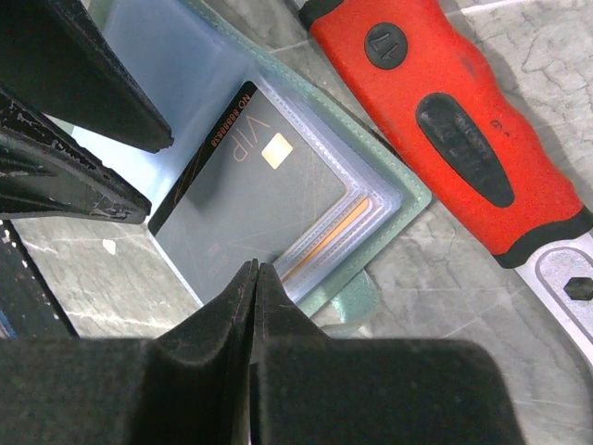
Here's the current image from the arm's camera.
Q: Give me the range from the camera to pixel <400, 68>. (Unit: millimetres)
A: 125 mm
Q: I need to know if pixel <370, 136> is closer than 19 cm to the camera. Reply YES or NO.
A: YES
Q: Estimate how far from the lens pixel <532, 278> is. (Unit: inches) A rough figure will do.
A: 5 in
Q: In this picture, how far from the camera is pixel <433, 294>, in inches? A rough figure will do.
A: 6 in
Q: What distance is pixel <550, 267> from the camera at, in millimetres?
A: 131 mm
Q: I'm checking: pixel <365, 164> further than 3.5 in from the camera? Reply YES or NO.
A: YES
